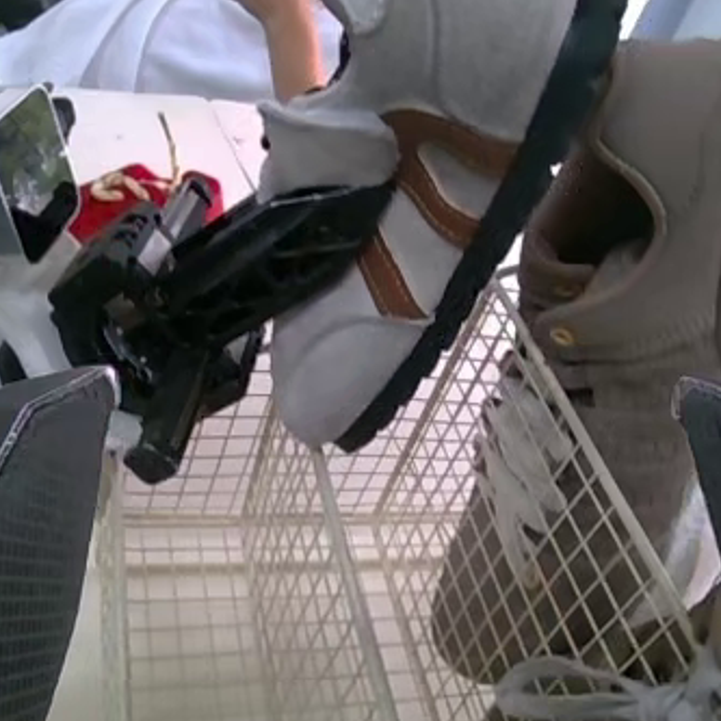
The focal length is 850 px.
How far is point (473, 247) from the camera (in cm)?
23.3
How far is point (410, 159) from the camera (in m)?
0.224
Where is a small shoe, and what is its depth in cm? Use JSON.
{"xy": [481, 33], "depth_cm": 19.7}
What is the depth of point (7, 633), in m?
0.070
